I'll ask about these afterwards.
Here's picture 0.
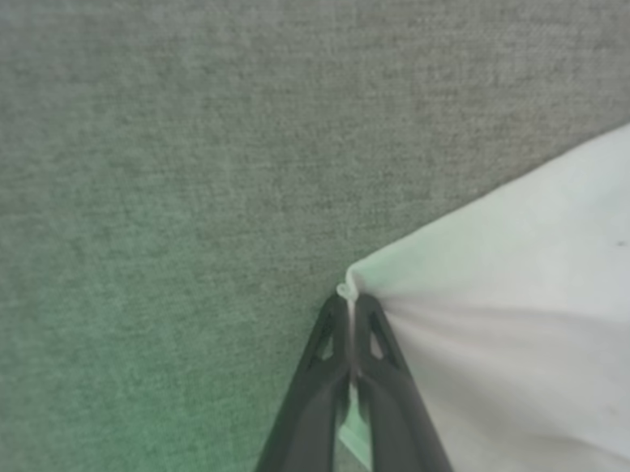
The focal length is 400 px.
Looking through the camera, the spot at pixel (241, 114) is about 3.0 in away.
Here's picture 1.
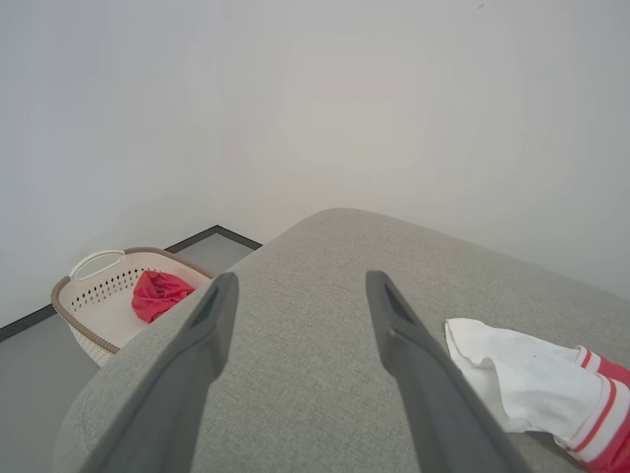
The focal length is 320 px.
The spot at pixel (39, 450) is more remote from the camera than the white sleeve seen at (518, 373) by 8.6 in.
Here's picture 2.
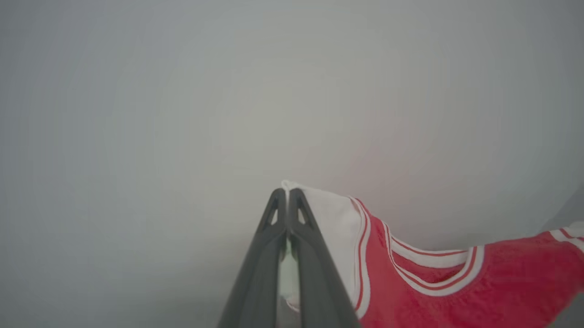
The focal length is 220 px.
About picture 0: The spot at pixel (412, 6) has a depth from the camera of 2.8 in.
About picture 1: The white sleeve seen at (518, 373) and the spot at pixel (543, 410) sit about 1.0 in from each other.
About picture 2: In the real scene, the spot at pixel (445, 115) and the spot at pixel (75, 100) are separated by 17.5 in, point to point.
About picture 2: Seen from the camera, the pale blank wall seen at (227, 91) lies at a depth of 10.3 in.
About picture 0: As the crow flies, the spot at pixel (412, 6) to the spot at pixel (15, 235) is 3.4 in.
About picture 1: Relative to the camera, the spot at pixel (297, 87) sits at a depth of 30.5 in.
